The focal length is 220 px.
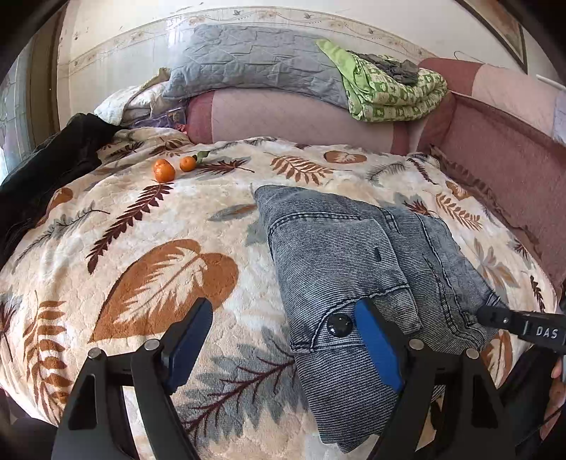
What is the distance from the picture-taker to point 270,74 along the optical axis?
1.647 feet

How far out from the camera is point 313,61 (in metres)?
0.49

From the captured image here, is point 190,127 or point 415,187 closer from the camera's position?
point 415,187

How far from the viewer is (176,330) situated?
0.262ft

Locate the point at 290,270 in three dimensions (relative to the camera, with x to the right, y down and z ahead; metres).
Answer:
(0.006, 0.019, 0.150)

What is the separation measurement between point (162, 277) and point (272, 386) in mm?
139

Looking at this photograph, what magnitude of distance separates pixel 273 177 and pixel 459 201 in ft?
1.56

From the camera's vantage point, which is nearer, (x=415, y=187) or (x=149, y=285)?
(x=149, y=285)

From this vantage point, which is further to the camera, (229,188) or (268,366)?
(229,188)

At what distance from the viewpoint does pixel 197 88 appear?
0.52 meters

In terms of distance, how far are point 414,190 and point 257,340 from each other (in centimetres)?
43.4

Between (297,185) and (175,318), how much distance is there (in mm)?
285

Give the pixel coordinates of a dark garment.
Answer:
[42, 170]

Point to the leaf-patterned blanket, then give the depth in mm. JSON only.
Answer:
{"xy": [141, 247], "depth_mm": 212}

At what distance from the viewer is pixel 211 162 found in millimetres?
424

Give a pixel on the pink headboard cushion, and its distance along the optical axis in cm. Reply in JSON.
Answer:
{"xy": [283, 120], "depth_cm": 58.9}

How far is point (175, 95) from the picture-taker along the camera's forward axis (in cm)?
50.3

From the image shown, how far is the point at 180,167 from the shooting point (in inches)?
14.92

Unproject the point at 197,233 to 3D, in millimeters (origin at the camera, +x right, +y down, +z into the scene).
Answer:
(-99, -12, 242)

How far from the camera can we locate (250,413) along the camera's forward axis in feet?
0.35
